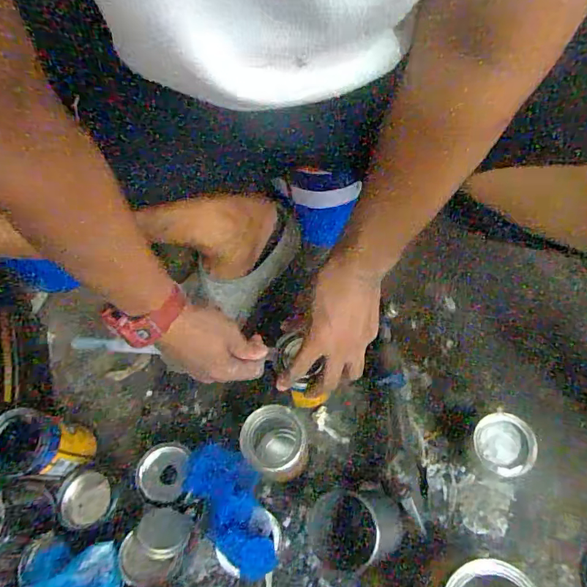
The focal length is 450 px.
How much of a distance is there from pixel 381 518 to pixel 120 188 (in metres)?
0.490

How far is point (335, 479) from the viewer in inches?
23.29

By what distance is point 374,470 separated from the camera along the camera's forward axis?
58.9 centimetres

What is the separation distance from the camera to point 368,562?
54.9 centimetres

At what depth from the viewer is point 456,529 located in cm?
55.3

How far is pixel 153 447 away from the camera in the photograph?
1.856 feet

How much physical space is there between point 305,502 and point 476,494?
8.78 inches

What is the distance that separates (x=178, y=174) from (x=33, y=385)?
0.347 meters

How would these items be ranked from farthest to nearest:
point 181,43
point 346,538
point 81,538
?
1. point 346,538
2. point 81,538
3. point 181,43

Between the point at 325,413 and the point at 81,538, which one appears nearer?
the point at 81,538

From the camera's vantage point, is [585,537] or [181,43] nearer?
[181,43]

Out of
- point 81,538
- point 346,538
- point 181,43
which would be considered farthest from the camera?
point 346,538

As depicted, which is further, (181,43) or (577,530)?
(577,530)

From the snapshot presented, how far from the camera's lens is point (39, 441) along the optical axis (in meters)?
0.549

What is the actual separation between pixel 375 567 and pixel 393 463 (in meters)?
0.128

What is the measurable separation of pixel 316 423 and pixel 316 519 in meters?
0.122

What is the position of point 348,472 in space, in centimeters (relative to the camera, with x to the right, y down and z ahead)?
(7.4, 24.0, 59.3)

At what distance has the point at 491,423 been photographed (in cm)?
54.5

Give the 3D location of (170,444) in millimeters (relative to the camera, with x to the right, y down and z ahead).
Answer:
(-153, 190, 565)

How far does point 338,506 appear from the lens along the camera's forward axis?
0.579 meters

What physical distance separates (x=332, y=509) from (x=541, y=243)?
0.409m

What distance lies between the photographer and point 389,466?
1.927ft

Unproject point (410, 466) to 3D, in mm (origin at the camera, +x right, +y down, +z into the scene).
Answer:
(155, 230, 582)
